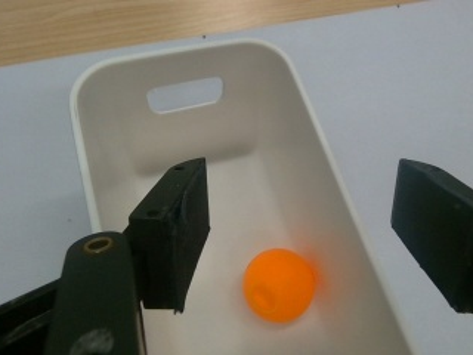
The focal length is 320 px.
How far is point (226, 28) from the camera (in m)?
0.31
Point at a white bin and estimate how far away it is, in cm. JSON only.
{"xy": [325, 159], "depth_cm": 13.8}
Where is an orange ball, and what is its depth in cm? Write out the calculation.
Position in the image: (280, 284)
Edges: (262, 318), (295, 252)
Apparent span = √((295 − 262)² + (318 − 252)²) = 74 px
True span ≈ 4.5 cm
Depth = focal length × true span ÷ apparent span = 320 × 4.5 ÷ 74 = 19.5 cm
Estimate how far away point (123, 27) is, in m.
0.29
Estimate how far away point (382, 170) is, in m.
0.25
